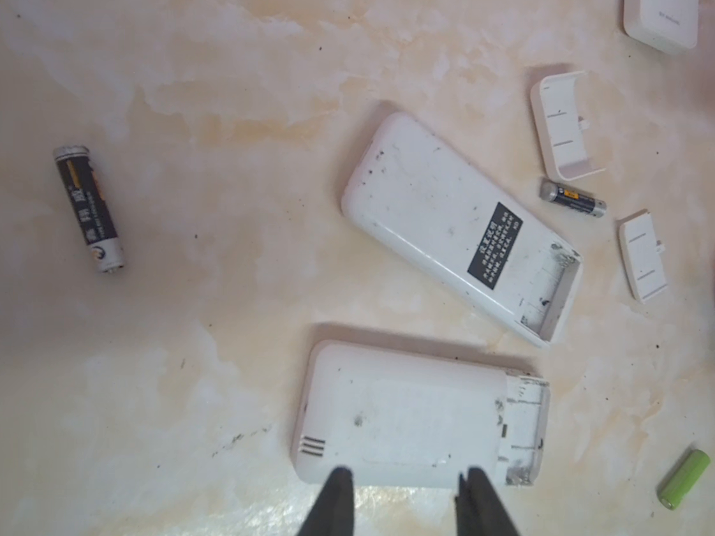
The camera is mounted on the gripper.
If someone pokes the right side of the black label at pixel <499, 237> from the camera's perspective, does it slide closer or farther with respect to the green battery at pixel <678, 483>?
farther
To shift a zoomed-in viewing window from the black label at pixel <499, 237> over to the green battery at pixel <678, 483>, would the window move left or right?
right
